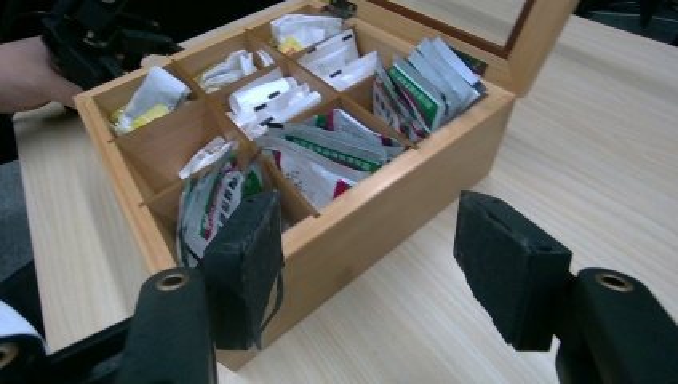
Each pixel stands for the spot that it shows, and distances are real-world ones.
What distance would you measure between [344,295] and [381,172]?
3.43 inches

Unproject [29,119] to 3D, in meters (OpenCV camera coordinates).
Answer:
(-0.342, -0.080, 0.383)

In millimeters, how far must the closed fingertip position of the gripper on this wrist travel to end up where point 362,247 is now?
99

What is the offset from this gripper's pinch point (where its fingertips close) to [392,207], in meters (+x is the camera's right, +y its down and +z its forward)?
(0.022, 0.002, 0.088)

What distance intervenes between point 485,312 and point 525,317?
0.502 ft

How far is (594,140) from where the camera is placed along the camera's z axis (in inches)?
11.42

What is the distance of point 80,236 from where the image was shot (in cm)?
27.5

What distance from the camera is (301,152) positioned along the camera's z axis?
206 mm

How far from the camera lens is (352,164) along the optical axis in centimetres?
20.5

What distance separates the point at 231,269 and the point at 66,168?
35.0 cm

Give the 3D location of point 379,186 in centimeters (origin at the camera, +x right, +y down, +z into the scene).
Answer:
(2.2, -0.3, 18.3)

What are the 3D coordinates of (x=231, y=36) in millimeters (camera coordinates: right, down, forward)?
(-96, -139, 309)

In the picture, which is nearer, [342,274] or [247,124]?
[342,274]

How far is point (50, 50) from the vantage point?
30.5 cm

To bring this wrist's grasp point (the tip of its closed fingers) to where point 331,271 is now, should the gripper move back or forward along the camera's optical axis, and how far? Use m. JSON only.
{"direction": "forward", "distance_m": 0.088}

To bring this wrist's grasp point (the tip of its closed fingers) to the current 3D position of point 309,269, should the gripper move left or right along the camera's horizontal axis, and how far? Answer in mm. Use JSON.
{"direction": "left", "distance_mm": 24}

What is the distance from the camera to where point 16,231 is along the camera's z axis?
107.6 cm

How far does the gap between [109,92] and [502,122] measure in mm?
293

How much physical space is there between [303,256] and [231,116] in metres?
0.14

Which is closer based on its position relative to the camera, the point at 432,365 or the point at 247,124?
the point at 432,365

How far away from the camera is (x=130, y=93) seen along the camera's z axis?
0.28m

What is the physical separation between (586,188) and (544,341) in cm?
23.8

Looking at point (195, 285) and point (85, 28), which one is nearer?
point (195, 285)

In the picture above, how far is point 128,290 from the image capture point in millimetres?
241

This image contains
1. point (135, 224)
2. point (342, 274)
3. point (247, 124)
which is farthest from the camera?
point (247, 124)

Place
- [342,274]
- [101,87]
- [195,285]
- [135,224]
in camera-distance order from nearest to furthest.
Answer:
[195,285]
[135,224]
[342,274]
[101,87]

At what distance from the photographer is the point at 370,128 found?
22.3 centimetres
